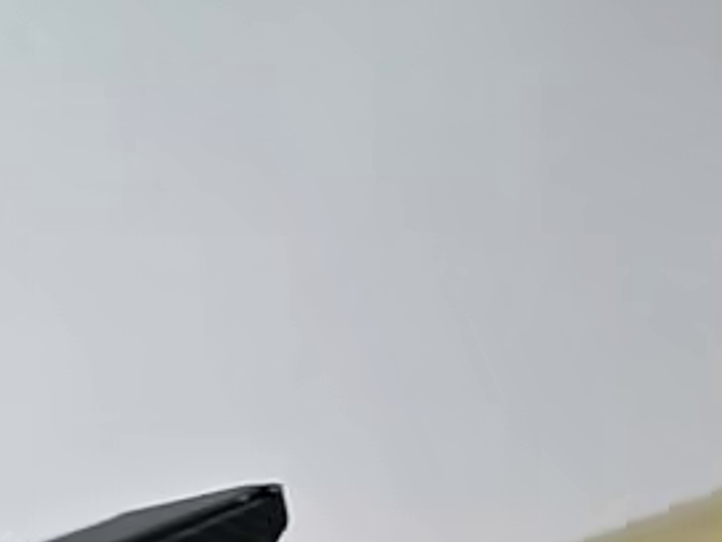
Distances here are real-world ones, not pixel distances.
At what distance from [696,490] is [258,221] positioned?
0.447 meters

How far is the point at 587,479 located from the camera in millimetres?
670

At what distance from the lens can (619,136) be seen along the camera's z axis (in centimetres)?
72.8

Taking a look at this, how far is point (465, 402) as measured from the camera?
66.5cm

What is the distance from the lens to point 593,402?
681 mm

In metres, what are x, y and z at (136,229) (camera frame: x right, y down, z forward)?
(-0.157, -0.025, 0.657)

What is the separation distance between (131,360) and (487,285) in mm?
277

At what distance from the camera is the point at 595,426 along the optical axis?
26.72 inches

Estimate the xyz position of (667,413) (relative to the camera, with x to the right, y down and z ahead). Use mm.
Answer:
(277, 126, 691)

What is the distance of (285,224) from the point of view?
67.0cm

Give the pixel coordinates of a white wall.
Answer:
(357,73)

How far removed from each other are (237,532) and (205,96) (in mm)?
617

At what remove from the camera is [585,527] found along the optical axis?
0.665m

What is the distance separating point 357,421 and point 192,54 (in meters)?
0.300

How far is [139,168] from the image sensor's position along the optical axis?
0.666 m
